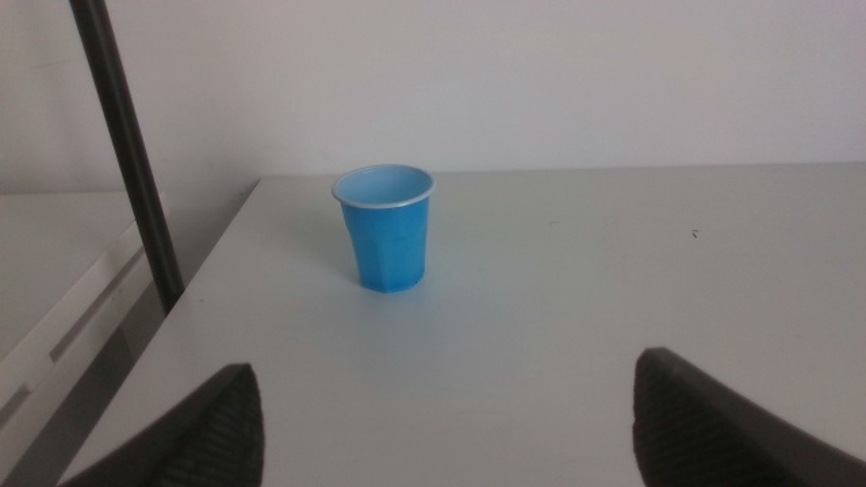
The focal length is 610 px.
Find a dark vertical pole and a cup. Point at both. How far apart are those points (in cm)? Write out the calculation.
Dark vertical pole: at (129, 149), depth ≈ 40.8 cm
Cup: at (386, 225), depth ≈ 40.8 cm
Difference across the image ≈ 17.7 cm
Depth difference = 40.8 - 40.8 = 0.0 cm
Total distance = √(difference across the image² + depth difference²) = √(17.7² + 0.0²) = 17.7 cm
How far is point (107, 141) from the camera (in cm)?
63.4
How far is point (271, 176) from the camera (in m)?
0.652
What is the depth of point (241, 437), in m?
0.105
